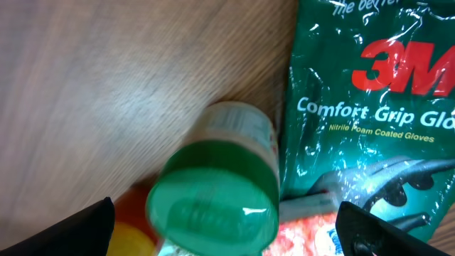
The left/right gap between the gripper fingers and the green pouch measures 97 mm to the right.
The green-lidded jar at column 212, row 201 lies ahead of the gripper tips, along the gripper axis, by 11 mm.
Lining my fingers up with the green-lidded jar takes a sideways move of 6 mm to the left.
